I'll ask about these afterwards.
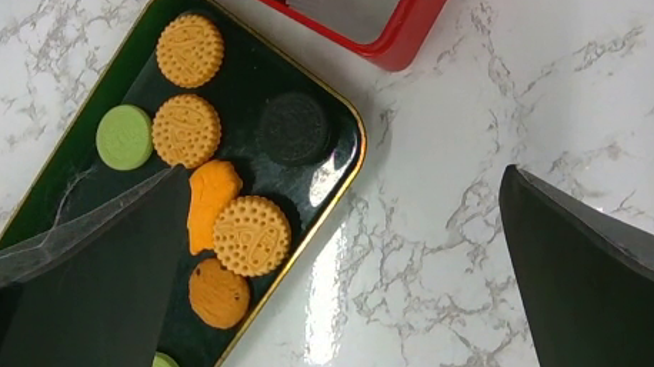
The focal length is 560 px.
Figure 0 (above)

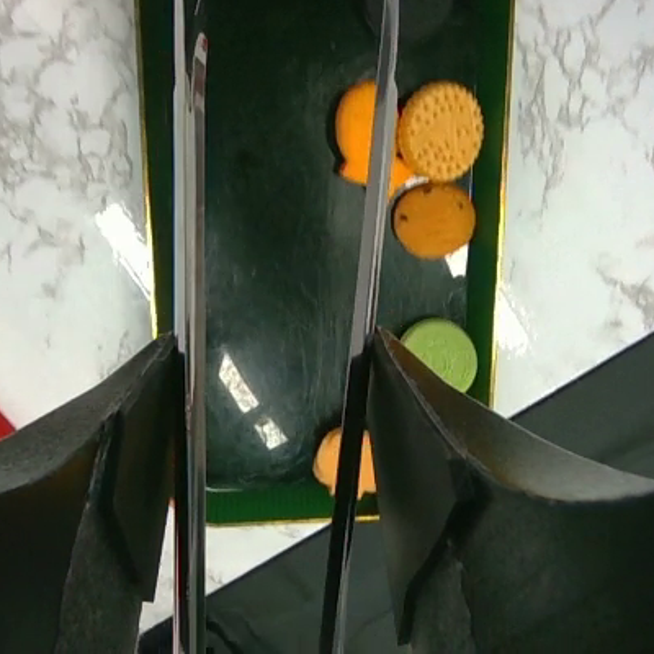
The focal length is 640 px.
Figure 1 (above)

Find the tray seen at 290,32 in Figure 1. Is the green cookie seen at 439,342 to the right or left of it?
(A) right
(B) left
A
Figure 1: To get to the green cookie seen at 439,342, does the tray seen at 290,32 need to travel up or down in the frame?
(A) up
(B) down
B
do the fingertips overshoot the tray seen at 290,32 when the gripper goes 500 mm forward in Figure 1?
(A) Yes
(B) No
A
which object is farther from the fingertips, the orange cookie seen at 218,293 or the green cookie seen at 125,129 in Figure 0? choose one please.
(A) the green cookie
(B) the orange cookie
A
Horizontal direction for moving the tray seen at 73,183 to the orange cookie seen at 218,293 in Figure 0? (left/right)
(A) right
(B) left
A
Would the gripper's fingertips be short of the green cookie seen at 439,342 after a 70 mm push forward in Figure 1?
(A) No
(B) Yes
B
